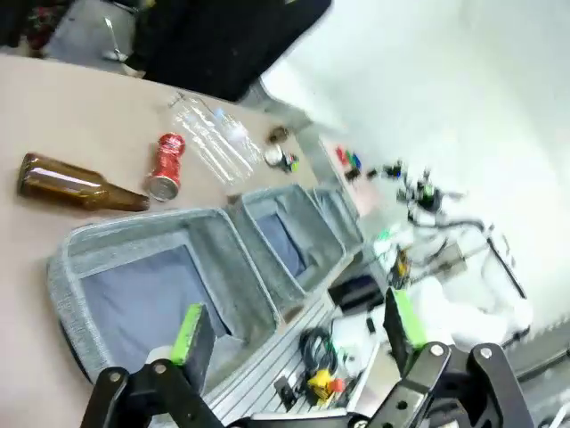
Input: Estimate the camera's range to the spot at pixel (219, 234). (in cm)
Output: 51
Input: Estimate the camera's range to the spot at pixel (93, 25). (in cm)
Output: 169
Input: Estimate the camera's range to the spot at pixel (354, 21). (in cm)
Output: 233
